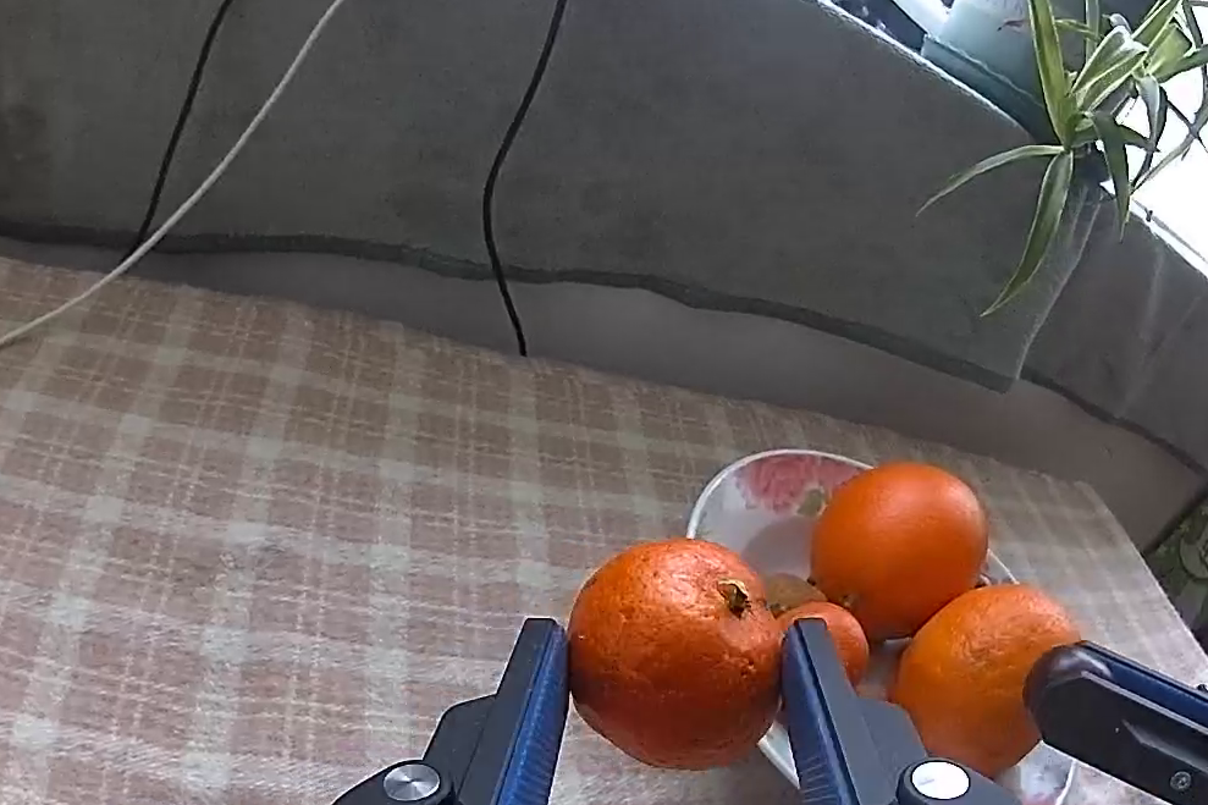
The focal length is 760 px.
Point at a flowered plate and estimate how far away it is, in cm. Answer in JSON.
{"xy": [761, 507], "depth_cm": 28.8}
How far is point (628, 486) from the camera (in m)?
0.301
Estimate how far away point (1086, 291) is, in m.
0.449
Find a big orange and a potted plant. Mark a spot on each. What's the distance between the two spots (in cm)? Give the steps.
Big orange: pixel (673, 634), depth: about 11.2 cm
Potted plant: pixel (1073, 27), depth: about 22.0 cm
Difference in the image plane: about 23.5 cm
Depth difference = 22.0 - 11.2 = 10.8 cm
Straight-line distance = sqrt(difference in the image plane^2 + depth difference^2) = sqrt(23.5^2 + 10.8^2) = 25.9 cm
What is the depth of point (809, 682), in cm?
10.2
